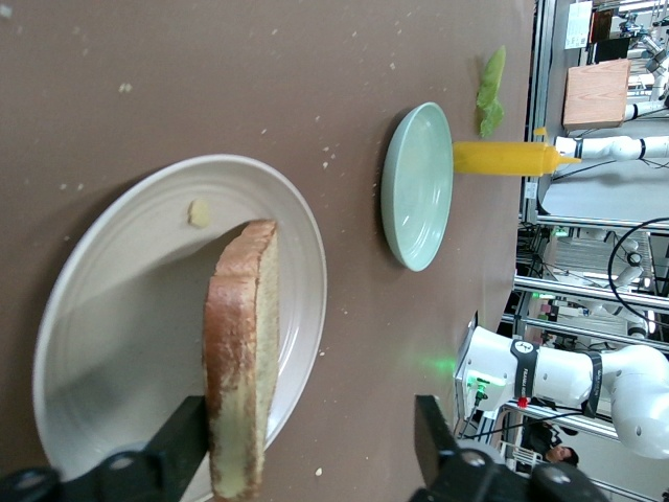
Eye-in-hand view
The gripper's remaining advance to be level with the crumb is 7.1 cm.
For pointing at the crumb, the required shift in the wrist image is up.
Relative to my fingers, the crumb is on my left.
